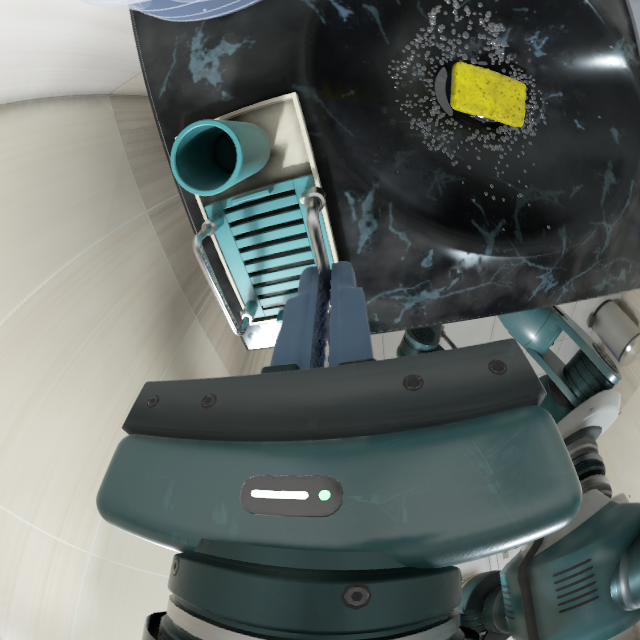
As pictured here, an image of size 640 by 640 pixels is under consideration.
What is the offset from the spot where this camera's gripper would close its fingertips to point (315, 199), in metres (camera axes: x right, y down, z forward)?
(-0.007, -0.039, -0.019)

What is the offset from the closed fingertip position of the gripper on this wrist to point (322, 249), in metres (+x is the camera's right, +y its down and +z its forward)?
(-0.004, -0.011, -0.025)

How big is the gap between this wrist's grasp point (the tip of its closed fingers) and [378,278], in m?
0.10

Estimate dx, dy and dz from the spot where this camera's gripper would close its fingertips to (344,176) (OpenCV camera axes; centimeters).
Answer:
(1.3, -8.3, 3.4)

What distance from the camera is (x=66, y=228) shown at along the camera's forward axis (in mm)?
310

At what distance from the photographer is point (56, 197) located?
28.0 centimetres

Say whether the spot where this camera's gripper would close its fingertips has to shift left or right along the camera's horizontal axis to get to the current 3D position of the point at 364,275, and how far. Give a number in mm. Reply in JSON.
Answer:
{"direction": "right", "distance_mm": 33}

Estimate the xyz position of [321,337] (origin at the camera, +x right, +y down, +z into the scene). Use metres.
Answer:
(0.001, 0.007, 0.114)

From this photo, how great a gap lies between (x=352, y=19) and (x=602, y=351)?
0.66 metres

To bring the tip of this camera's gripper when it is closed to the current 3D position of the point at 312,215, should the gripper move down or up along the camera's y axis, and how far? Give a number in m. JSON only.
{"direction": "up", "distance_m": 0.025}

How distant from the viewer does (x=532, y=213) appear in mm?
216

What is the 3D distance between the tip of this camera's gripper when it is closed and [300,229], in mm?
67

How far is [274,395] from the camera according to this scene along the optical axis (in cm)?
6.4

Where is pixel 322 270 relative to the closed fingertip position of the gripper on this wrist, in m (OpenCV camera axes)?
(-0.004, -0.002, -0.019)

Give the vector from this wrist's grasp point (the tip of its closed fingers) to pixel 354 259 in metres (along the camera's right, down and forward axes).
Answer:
(0.023, -0.028, 0.075)

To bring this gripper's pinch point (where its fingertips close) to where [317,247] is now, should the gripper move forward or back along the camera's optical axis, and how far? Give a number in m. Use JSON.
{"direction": "back", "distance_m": 0.026}

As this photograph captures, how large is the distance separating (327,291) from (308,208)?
42mm

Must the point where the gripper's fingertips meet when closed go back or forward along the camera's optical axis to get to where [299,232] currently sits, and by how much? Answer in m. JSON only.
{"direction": "forward", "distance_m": 0.048}

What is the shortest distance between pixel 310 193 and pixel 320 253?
0.118 ft

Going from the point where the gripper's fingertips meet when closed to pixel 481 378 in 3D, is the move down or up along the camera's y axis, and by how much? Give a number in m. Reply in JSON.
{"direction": "down", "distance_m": 0.035}
